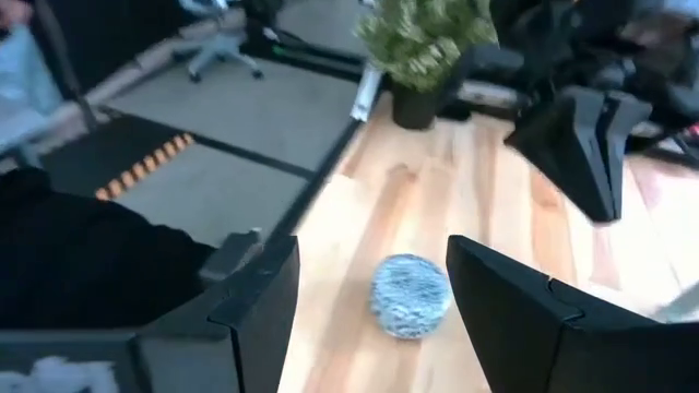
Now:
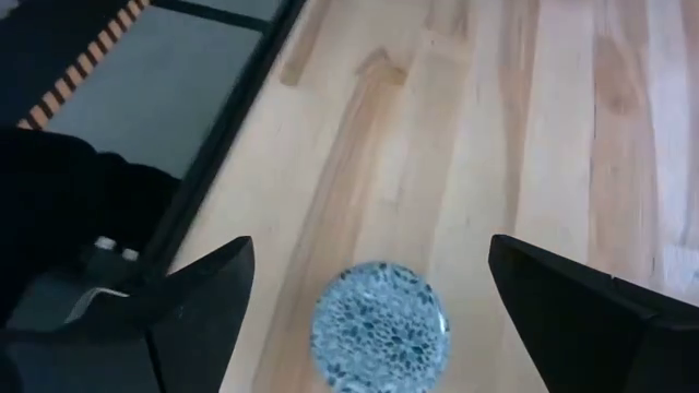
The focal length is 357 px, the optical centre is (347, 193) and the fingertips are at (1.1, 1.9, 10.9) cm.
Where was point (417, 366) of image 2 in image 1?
[433, 301]
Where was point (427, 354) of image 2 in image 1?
[438, 296]
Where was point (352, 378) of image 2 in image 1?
[398, 303]
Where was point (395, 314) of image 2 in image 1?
[421, 276]
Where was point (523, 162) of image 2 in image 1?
[491, 229]
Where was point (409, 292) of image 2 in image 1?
[427, 267]
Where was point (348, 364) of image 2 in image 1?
[396, 297]
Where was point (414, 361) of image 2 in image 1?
[431, 299]
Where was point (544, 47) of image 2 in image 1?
[500, 172]
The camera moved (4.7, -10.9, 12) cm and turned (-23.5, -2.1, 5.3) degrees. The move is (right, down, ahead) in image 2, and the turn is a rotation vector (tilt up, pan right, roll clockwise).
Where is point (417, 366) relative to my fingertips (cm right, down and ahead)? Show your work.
Match in image 1: (433, 301)
Lens distortion: small
With the camera's turn undone = (433, 301) rotated by (23.5, 2.1, -5.3) degrees = (447, 143)
Shift in y = 143 - 366 = -223 px
Pixels from centre = 143 - 193 = -50 px
Depth = (focal length × move down - pixels from centre × move ahead) / shift = (357 × (-10.9) - (-50) × 12) / (-223) = (-3891.3 - (-600)) / (-223) = -3291.3 / (-223) = 14.8 cm
Right of the camera = (x - centre x) × depth / focal length = (417 - 347) × 14.8 / 357 = 2.9 cm
Down from the camera = (y - centre y) × depth / focal length = (366 - 193) × 14.8 / 357 = 7.2 cm
From the fingertips = (right, down, depth) - fingertips = (2.9, 7.2, 14.8) - (1.1, 1.9, 10.9) = (1.8, 5.3, 3.9) cm
If I closed now, would that point be between the fingertips? no
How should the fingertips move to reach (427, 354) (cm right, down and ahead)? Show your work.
Match in image 1: (438, 296)
Lens distortion: small
With the camera's turn undone = (438, 296) rotated by (23.5, 2.1, -5.3) degrees = (452, 138)
Shift in y = 138 - 354 = -216 px
Pixels from centre = 138 - 193 = -55 px
Depth = (focal length × move down - pixels from centre × move ahead) / shift = (357 × (-10.9) - (-55) × 12) / (-216) = (-3891.3 - (-660)) / (-216) = -3231.3 / (-216) = 15.0 cm
Right of the camera = (x - centre x) × depth / focal length = (427 - 347) × 15.0 / 357 = 3.4 cm
Down from the camera = (y - centre y) × depth / focal length = (354 - 193) × 15.0 / 357 = 6.8 cm
From the fingertips = (right, down, depth) - fingertips = (3.4, 6.8, 15.0) - (1.1, 1.9, 10.9) = (2.3, 4.9, 4.1) cm
If I closed now, would that point be between the fingertips? no
